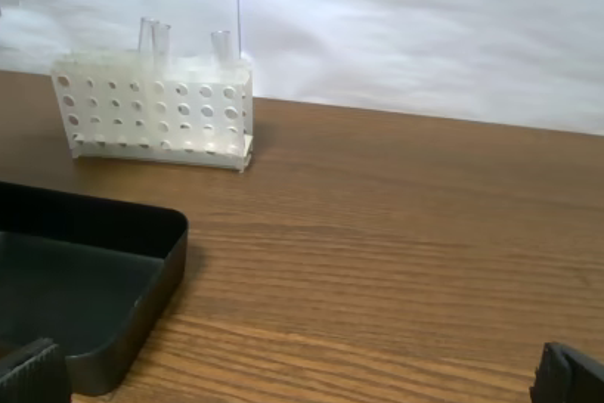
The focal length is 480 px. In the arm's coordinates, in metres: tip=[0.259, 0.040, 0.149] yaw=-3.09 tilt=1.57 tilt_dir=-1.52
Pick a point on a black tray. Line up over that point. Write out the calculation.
Black tray: at (55, 264)
Spot straight below the gripper: below the picture
Offset right in the picture ≈ -0.186 m
Offset up in the picture ≈ 0.196 m
Picture right, in the arm's axes = (cos(yaw), sin(yaw)) = (cos(-3.09), sin(-3.09)) = (-0.999, -0.052)
Picture up, in the arm's axes = (-sin(yaw), cos(yaw)) = (0.052, -0.999)
Move = offset right × picture right + offset up × picture up = -0.186 × (-0.999, -0.052) + 0.196 × (0.052, -0.999) = (0.196, -0.186) m
Target = tip + move = (0.259, 0.040) + (0.196, -0.186) = (0.455, -0.146) m
Length of the move = √(0.196² + (-0.186)²) = 0.270 m
Lined up already (within 0.02 m)? 0.270 ≥ 0.02, so no
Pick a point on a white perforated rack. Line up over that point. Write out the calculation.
White perforated rack: at (152, 108)
Spot straight below the gripper: below the picture
Offset right in the picture ≈ -0.155 m
Offset up in the picture ≈ 0.350 m
Picture right, in the arm's axes = (cos(yaw), sin(yaw)) = (cos(-3.09), sin(-3.09)) = (-0.999, -0.052)
Picture up, in the arm's axes = (-sin(yaw), cos(yaw)) = (0.052, -0.999)
Move = offset right × picture right + offset up × picture up = -0.155 × (-0.999, -0.052) + 0.350 × (0.052, -0.999) = (0.173, -0.342) m
Target = tip + move = (0.259, 0.040) + (0.173, -0.342) = (0.432, -0.302) m
Length of the move = √(0.173² + (-0.342)²) = 0.383 m
Lined up already (within 0.02 m)? 0.383 ≥ 0.02, so no
